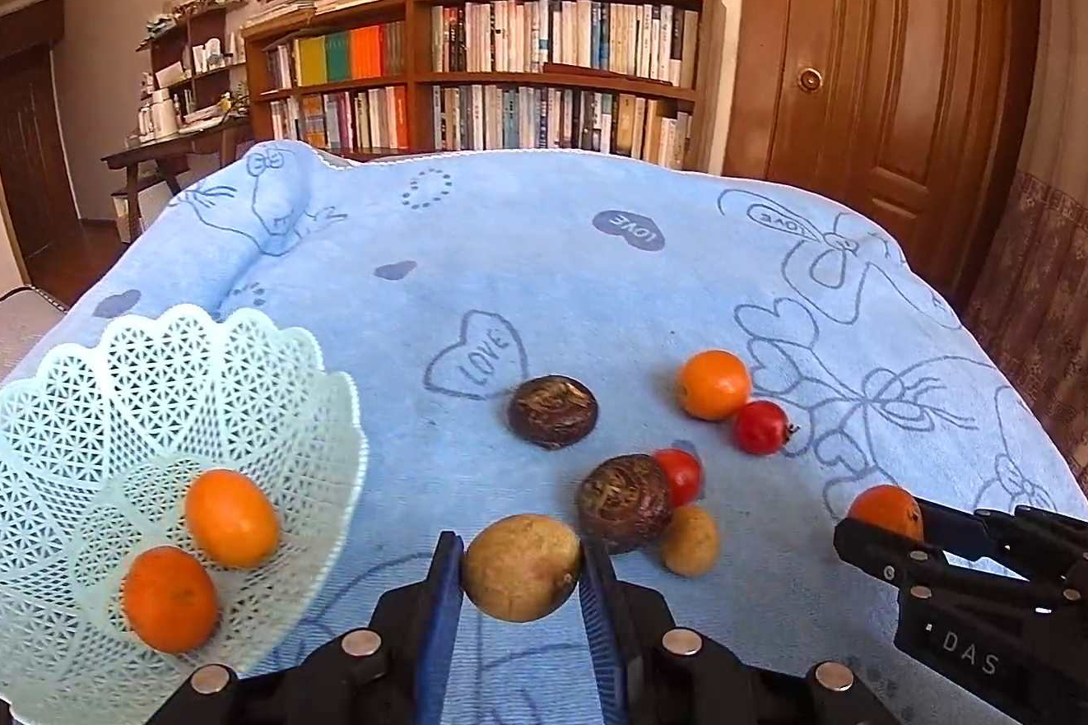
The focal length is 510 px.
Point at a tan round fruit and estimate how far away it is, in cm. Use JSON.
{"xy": [521, 568], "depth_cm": 10.6}
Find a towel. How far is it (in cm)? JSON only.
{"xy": [564, 253], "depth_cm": 38.5}
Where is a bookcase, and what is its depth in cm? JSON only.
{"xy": [523, 72], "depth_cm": 111.7}
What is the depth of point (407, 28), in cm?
109.2
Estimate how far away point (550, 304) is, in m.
0.330
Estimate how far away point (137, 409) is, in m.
0.218
